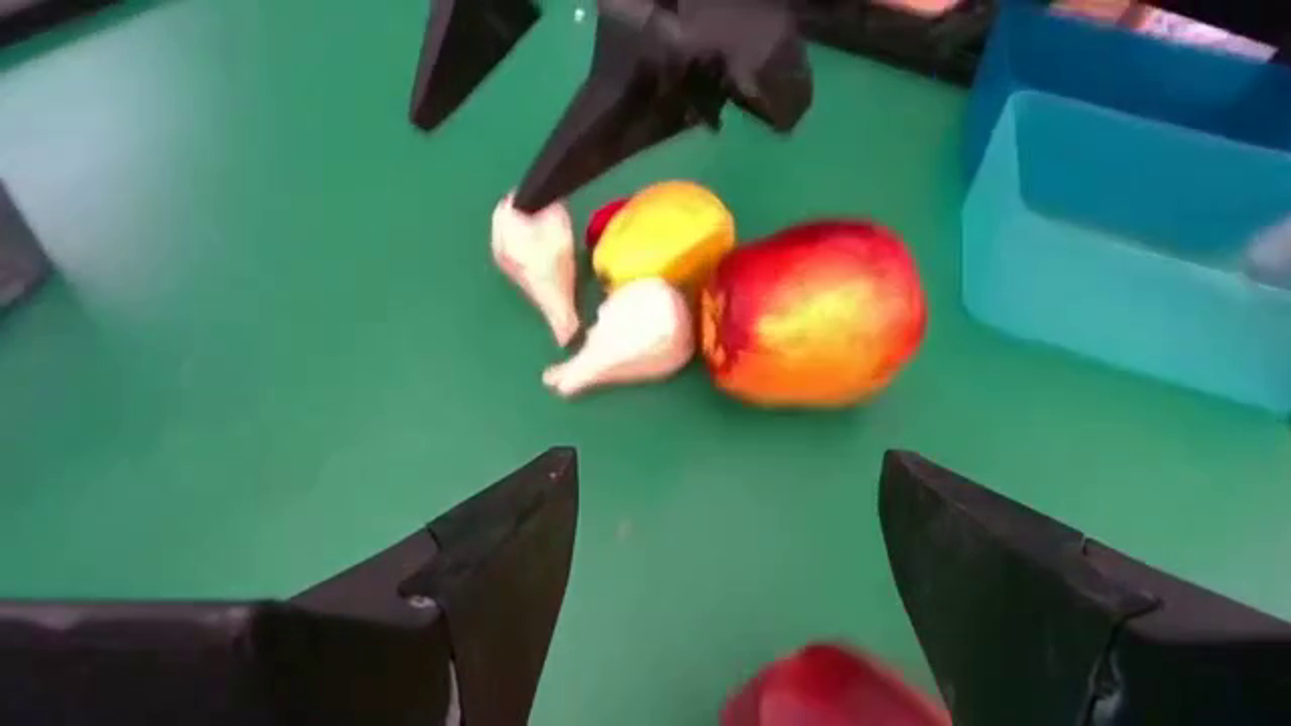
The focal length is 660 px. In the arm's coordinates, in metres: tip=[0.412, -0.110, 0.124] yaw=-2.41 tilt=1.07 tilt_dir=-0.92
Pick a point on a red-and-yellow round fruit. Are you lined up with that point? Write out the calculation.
Red-and-yellow round fruit: pixel (813, 309)
Where the gripper would land if lowered vertically: (624, 689)
Gap right in the image ≈ 0.056 m
Gap up in the image ≈ 0.111 m
Image right, in the arm's axes = (cos(yaw), sin(yaw)) = (cos(-2.41), sin(-2.41)) = (-0.744, -0.668)
Image up, in the arm's axes = (-sin(yaw), cos(yaw)) = (0.668, -0.744)
Move = gap right * image right + gap up * image up = 0.056 * (-0.744, -0.668) + 0.111 * (0.668, -0.744) = (0.032, -0.120) m
Goal = tip + move = (0.412, -0.110) + (0.032, -0.120) = (0.444, -0.230) m
Distance to move = sqrt(0.032^2 + (-0.120)^2) = 0.124 m
Lined up (within 0.02 m)? 0.124 >= 0.02, so no
